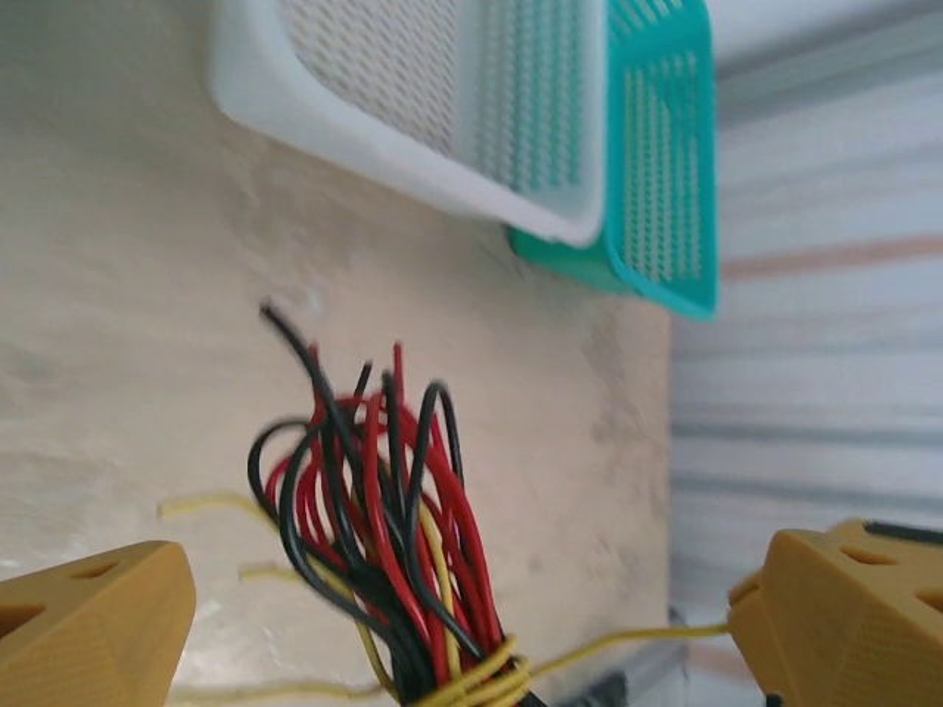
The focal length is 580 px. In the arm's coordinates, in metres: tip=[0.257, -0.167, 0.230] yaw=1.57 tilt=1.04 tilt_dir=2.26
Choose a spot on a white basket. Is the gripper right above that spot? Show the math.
White basket: at (466, 103)
Going straight down, the gripper lands at: (36, 475)
Gap right in the picture ≈ 0.245 m
Gap up in the picture ≈ 0.261 m
Picture right, in the arm's axes = (cos(yaw), sin(yaw)) = (cos(1.57), sin(1.57)) = (0.001, 1.000)
Picture up, in the arm's axes = (-sin(yaw), cos(yaw)) = (-1.000, 0.001)
Move = gap right · picture right + gap up · picture up = 0.245 · (0.001, 1.000) + 0.261 · (-1.000, 0.001) = (-0.261, 0.245) m
New position = tip + move = (0.257, -0.167) + (-0.261, 0.245) = (-0.004, 0.078) m
Distance to move = √((-0.261)² + 0.245²) = 0.358 m
Lined up (within 0.02 m)? 0.358 ≥ 0.02, so no
